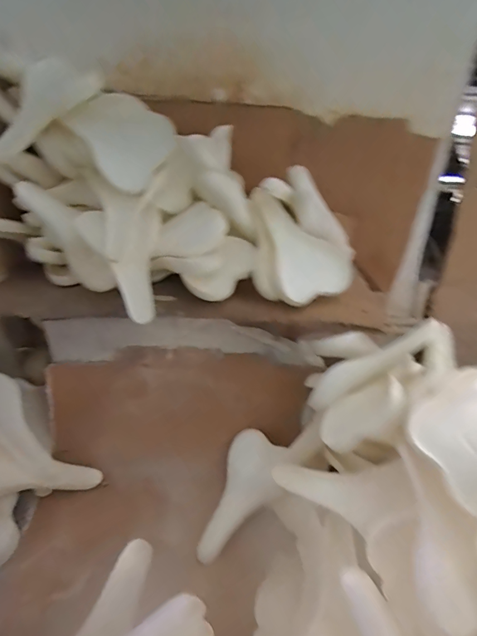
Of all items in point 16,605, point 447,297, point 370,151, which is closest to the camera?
point 16,605

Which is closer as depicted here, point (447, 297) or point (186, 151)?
point (186, 151)

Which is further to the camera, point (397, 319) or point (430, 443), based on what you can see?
point (397, 319)

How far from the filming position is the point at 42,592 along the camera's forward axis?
71.4 centimetres

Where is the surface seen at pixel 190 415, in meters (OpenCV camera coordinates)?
(-0.110, 0.221, 0.920)

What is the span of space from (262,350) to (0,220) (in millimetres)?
626

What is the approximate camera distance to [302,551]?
2.285 ft

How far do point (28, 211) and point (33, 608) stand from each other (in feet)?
2.51

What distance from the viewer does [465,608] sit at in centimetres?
44.4

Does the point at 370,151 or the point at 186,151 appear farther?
the point at 370,151

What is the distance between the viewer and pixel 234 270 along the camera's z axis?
2.560 ft

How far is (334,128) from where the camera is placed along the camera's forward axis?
99.3cm

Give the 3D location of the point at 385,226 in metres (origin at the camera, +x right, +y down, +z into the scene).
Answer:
(0.421, -0.260, 1.153)

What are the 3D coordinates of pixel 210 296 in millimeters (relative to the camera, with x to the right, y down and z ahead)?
(-52, -42, 765)

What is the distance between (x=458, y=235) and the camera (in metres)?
1.17

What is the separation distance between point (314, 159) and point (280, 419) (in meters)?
0.66

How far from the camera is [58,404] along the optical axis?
0.89 metres

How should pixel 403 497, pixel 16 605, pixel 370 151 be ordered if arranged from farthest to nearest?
1. pixel 370 151
2. pixel 16 605
3. pixel 403 497

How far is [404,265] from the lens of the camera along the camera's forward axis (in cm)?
120.4

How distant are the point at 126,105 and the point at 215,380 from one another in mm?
597

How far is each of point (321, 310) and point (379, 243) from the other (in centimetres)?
52.6

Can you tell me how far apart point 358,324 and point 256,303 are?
0.652 ft

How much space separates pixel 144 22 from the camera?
804 millimetres
